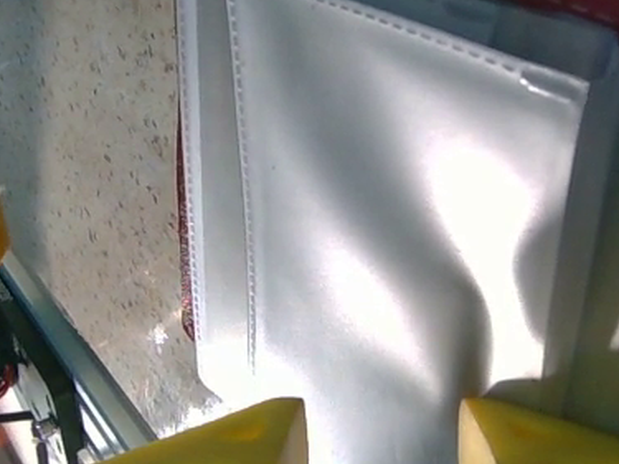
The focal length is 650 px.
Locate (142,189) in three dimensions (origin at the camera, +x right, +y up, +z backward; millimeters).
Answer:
(-44, 12, -179)

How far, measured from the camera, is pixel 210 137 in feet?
0.37

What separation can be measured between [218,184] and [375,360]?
41 mm

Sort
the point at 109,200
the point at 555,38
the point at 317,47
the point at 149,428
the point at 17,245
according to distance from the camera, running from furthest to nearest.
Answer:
the point at 17,245 → the point at 149,428 → the point at 109,200 → the point at 317,47 → the point at 555,38

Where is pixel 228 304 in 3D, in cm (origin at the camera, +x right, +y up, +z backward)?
(-1.5, -1.4, -12.9)

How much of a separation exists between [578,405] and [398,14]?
2.05 inches

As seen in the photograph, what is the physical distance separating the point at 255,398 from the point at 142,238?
0.239ft

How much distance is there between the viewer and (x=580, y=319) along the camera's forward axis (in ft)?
0.24

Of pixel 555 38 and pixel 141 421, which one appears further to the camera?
pixel 141 421

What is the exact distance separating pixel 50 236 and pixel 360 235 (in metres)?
0.22

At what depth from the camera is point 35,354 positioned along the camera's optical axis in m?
0.36

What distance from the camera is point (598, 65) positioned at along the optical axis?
5.8 cm

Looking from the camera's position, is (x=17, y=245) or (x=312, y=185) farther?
(x=17, y=245)

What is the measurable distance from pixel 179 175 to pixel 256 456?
3.68 inches

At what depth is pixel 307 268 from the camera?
0.343 feet

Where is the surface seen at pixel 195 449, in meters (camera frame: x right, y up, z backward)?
(-0.013, -0.025, -0.077)

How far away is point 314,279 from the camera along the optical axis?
0.341 feet

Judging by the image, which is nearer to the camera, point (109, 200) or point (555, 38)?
point (555, 38)

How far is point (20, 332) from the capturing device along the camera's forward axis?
0.37m

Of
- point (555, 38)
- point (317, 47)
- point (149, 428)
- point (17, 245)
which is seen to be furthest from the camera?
point (17, 245)

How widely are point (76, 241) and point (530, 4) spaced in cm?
21.5

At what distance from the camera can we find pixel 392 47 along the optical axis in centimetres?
7.3

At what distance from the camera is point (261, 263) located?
4.52 inches
